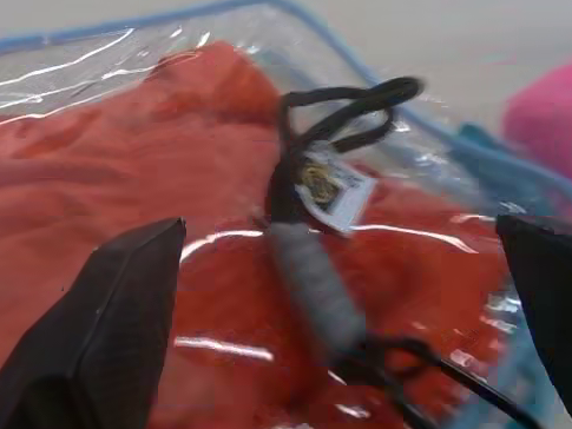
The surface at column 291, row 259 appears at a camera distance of 13 cm.
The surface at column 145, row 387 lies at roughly 7 cm from the camera.
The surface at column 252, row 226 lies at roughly 15 cm from the camera.
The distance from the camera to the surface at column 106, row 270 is 7 cm.
